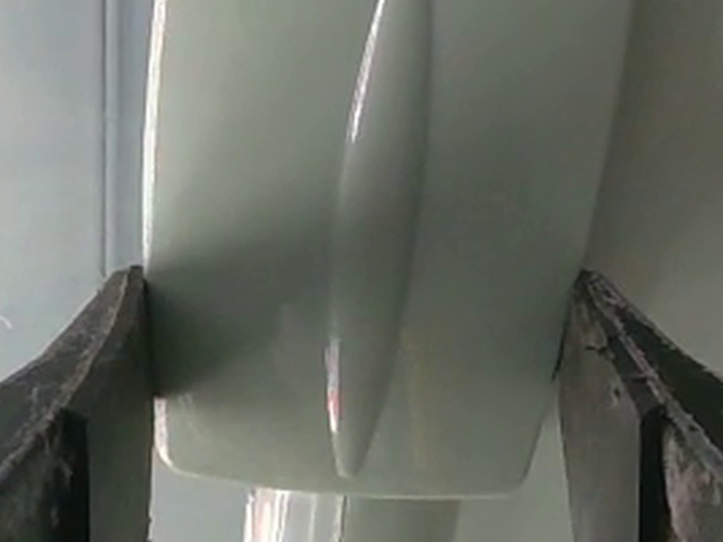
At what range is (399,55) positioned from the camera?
115 millimetres

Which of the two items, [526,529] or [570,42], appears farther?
[526,529]

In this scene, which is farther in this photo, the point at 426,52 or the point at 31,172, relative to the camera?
the point at 31,172

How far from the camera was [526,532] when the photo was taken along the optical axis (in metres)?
0.20

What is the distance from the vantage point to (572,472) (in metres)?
0.13

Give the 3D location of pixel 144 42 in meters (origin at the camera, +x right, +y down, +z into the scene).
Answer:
(-0.029, -0.031, 0.142)

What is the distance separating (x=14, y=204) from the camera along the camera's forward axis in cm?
15.7

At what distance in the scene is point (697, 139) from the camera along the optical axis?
15.9 cm

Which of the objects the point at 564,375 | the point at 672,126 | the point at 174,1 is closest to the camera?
the point at 174,1

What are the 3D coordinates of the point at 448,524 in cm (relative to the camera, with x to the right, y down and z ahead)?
(1.5, 4.3, 18.6)

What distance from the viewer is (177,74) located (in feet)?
0.39

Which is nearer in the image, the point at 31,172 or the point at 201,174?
the point at 201,174

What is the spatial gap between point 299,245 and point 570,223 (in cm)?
3.2

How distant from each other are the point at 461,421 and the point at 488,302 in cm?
1.8

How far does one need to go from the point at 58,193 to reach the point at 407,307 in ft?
0.19

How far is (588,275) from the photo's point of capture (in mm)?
139

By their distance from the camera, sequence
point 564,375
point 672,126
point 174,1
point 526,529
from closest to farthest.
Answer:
1. point 174,1
2. point 564,375
3. point 672,126
4. point 526,529

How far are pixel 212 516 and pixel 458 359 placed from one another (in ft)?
0.23

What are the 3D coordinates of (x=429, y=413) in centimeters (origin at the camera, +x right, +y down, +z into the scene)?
(0.9, 1.8, 13.8)

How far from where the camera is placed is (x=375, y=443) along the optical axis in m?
0.14

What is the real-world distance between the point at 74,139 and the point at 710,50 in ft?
0.30

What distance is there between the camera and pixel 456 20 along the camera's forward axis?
0.375ft

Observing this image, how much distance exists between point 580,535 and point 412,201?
0.145 ft
